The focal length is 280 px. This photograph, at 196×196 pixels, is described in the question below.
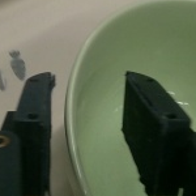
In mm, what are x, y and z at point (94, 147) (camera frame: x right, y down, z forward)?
(-2, 24, 145)

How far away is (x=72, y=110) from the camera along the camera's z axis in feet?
0.275

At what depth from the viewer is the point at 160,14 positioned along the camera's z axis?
112 millimetres

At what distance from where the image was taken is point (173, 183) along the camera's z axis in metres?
0.070

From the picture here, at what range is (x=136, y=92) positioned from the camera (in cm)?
8.5

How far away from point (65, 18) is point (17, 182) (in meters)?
0.150

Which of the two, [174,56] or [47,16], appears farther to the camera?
[47,16]

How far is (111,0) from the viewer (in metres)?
0.210

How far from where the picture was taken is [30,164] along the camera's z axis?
0.242ft

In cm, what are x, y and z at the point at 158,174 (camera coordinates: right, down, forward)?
(1.4, 1.8, 7.0)

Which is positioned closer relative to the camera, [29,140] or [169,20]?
[29,140]

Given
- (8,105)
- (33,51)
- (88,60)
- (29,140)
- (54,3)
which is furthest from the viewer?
(54,3)

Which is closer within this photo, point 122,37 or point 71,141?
point 71,141

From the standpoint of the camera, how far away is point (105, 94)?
0.139 meters

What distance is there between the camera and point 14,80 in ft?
0.510

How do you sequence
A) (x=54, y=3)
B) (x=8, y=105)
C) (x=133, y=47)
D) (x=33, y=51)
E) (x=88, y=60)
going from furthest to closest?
(x=54, y=3), (x=33, y=51), (x=8, y=105), (x=133, y=47), (x=88, y=60)

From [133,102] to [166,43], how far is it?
56 mm

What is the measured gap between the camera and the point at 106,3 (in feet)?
0.679

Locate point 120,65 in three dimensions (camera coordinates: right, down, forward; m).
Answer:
(0.010, -0.014, 0.129)

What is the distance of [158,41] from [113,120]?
51 mm

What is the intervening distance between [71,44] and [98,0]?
4.9 centimetres

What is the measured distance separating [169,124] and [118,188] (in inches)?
3.09
